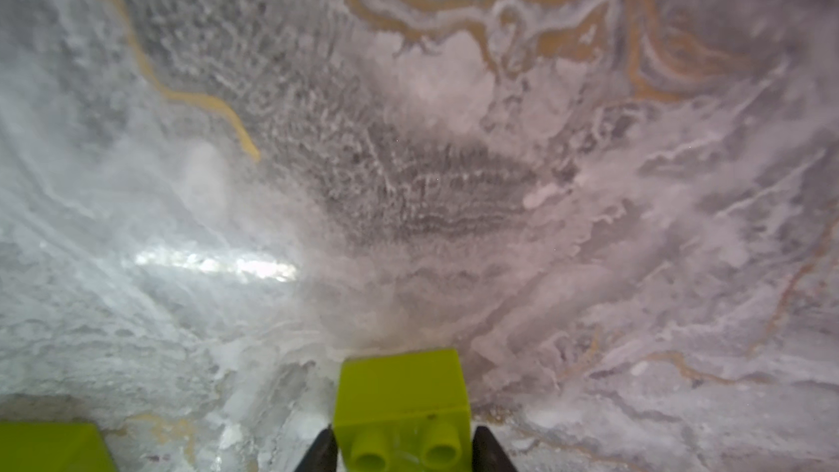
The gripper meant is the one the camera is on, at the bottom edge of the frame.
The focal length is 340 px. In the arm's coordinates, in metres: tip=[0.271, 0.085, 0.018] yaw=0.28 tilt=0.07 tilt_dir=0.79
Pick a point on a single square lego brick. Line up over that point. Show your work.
Single square lego brick: at (402, 393)
Spot straight below the gripper: (402, 447)
Offset right in the picture ≈ 0.000 m
Offset up in the picture ≈ 0.021 m
Picture right, in the arm's axes = (cos(yaw), sin(yaw)) = (cos(0.28), sin(0.28)) = (0.961, 0.276)
Picture up, in the arm's axes = (-sin(yaw), cos(yaw)) = (-0.276, 0.961)
Move = offset right × picture right + offset up × picture up = 0.000 × (0.961, 0.276) + 0.021 × (-0.276, 0.961) = (-0.006, 0.020) m
New position = tip + move = (0.271, 0.085) + (-0.006, 0.020) = (0.265, 0.105) m
Length of the move = √((-0.006)² + 0.020²) = 0.021 m
Lined up to begin with (within 0.02 m)? 0.021 ≥ 0.02, so no
